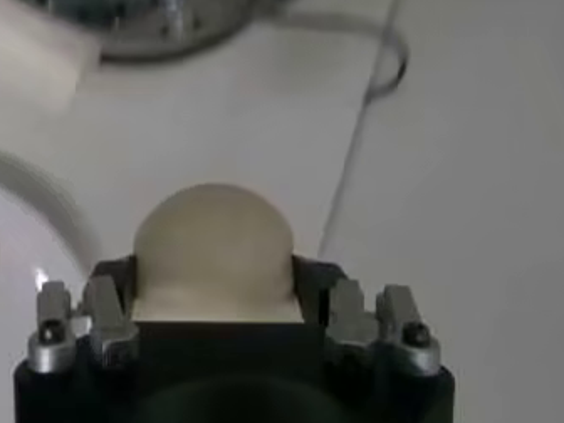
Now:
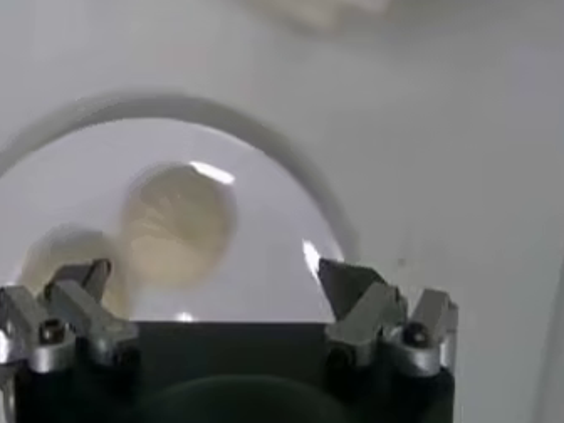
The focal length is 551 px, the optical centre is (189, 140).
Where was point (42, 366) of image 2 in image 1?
on the gripper
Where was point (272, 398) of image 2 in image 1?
on the gripper
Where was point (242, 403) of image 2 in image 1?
on the gripper
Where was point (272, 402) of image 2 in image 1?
on the gripper
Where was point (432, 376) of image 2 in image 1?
on the gripper
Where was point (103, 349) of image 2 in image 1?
on the gripper
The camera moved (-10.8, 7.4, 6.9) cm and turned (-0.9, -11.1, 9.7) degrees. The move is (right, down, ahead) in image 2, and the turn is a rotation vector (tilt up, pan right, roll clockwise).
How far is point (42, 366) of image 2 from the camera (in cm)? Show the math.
Match in image 1: it moves with the camera, so can't triangulate
Estimated depth ≈ 13.8 cm
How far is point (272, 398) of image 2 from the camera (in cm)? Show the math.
Match in image 1: it moves with the camera, so can't triangulate
Estimated depth ≈ 12.9 cm
